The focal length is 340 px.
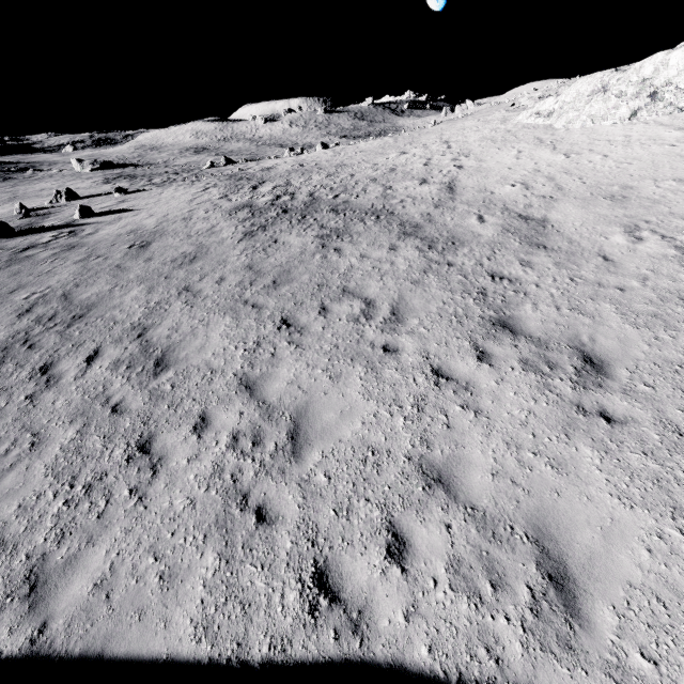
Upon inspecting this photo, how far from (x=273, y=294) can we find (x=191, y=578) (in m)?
7.13

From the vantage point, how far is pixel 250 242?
13.6 metres

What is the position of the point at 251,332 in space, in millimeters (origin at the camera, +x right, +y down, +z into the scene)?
(-2275, -229, 8617)

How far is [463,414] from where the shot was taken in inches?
241

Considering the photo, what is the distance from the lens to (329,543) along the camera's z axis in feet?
15.7

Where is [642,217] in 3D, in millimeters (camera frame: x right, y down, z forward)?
(9134, -3780, 10383)

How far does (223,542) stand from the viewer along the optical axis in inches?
194

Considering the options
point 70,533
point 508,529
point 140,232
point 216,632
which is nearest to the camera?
point 216,632

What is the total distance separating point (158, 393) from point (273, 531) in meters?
4.07

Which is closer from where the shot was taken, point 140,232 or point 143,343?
point 143,343

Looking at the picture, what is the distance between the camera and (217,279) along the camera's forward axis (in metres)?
11.2

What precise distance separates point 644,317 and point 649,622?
19.4ft

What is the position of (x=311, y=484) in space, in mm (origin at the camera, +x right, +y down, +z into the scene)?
(-486, 2275, 5453)

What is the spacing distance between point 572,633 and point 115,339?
10.5 m

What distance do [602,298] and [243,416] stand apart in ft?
27.8

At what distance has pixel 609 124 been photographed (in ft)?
57.6

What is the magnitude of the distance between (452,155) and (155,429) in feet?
73.8

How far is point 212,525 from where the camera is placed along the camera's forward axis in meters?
5.12

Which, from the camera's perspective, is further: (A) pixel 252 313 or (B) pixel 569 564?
(A) pixel 252 313

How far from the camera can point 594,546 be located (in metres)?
4.38

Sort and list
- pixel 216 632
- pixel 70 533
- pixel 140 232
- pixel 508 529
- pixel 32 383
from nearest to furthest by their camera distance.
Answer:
1. pixel 216 632
2. pixel 508 529
3. pixel 70 533
4. pixel 32 383
5. pixel 140 232

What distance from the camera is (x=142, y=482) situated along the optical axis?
18.9ft

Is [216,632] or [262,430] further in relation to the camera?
[262,430]
